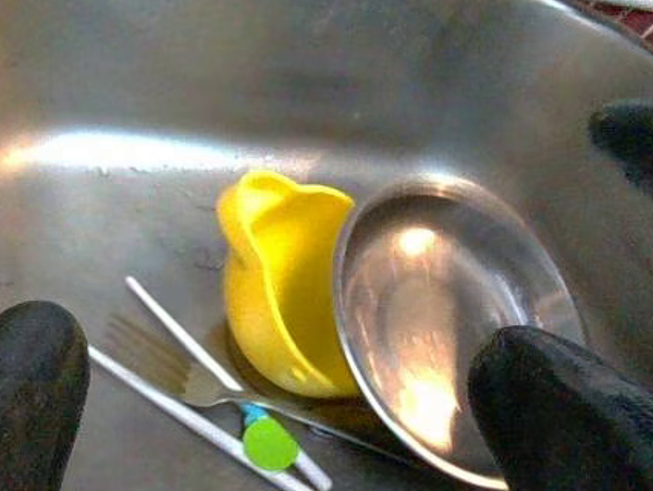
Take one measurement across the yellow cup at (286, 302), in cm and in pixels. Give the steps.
Real size ≈ 10.2 cm
Edge pixels: (284, 176), (289, 392)
Size in pixels = √((289 - 284)² + (392 - 176)²) = 216 px
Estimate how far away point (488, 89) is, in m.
0.387
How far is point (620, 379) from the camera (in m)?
0.080
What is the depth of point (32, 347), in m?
0.085
